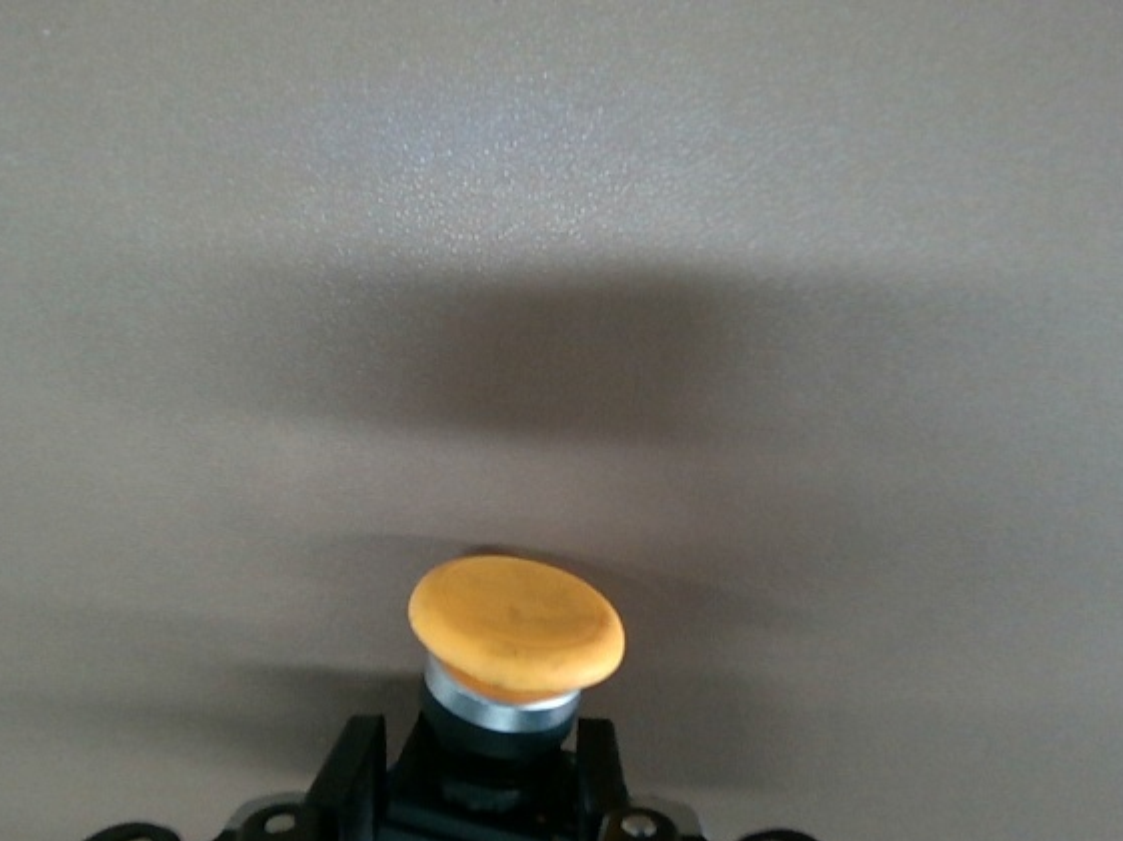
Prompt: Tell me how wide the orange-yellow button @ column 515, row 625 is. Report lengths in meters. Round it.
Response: Best guess: 0.04 m.

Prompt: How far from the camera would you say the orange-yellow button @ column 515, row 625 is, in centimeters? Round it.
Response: It's 13 cm away.

